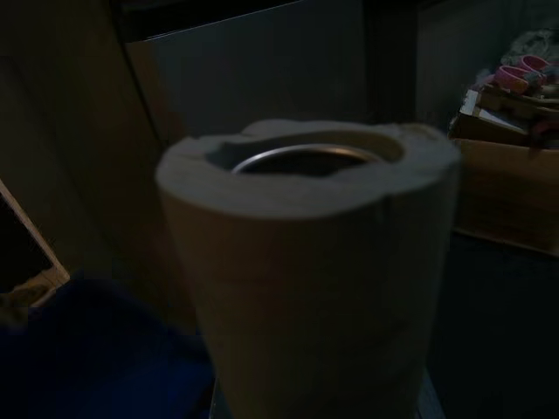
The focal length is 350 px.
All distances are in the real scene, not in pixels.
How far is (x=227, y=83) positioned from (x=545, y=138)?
89.5cm

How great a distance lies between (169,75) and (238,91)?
11.0 centimetres

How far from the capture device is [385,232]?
61mm

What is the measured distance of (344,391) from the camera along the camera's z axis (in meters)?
0.074

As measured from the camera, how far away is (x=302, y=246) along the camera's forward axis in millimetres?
58

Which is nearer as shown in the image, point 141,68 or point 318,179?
point 318,179

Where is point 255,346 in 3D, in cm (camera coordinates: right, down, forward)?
(-0.5, 2.8, 7.0)

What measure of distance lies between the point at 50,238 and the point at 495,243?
1.198 meters

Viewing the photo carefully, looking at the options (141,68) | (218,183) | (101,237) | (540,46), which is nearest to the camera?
(218,183)

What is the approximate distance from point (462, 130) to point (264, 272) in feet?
3.789

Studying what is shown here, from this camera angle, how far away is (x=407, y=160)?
74 mm

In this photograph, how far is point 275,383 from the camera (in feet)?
0.241

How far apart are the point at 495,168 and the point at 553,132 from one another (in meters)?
0.170

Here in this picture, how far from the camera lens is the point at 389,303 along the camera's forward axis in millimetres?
67

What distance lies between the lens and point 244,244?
0.059 m

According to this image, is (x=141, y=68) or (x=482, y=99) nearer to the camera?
(x=141, y=68)

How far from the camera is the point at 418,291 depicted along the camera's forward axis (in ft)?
0.234

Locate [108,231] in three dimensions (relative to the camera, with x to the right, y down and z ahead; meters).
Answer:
(-0.416, 0.066, 0.867)

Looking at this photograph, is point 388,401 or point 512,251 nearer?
point 388,401

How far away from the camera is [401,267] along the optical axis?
0.214ft

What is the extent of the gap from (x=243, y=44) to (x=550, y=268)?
97.5cm

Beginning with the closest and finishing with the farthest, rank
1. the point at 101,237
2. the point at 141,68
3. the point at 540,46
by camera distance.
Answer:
the point at 141,68 → the point at 101,237 → the point at 540,46

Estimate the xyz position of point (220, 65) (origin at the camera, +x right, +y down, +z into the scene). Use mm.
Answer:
(-78, -188, 474)
